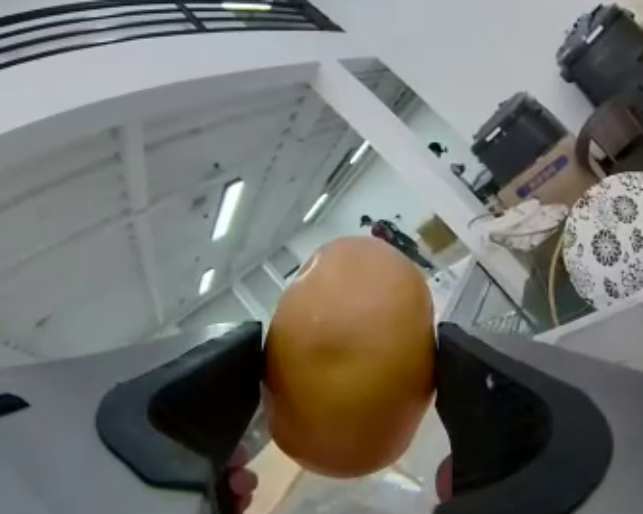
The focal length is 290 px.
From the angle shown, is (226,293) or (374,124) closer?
(374,124)

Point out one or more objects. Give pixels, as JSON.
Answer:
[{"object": "bun", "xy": [353, 357]}]

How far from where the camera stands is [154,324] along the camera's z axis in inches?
200.77

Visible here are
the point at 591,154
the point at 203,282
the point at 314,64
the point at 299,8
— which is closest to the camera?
the point at 591,154

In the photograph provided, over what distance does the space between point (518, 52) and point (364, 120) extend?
4.601 feet

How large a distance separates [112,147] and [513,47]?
303.3 centimetres

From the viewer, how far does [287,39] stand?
1.812 metres

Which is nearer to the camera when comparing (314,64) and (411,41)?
(314,64)

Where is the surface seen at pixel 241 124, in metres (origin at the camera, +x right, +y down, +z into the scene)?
(-0.731, -1.149, 2.346)

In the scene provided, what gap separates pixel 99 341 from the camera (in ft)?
12.895

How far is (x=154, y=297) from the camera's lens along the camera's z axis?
149.47 inches

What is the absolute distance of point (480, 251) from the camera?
76.53 inches

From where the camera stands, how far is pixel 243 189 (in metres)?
3.448

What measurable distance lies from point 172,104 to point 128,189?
2.889 feet

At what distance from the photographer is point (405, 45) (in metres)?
2.136

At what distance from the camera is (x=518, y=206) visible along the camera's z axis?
4.295 feet

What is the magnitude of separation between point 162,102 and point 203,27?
0.980 m

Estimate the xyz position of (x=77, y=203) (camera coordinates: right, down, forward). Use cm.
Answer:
(-171.5, -28.3, 170.8)
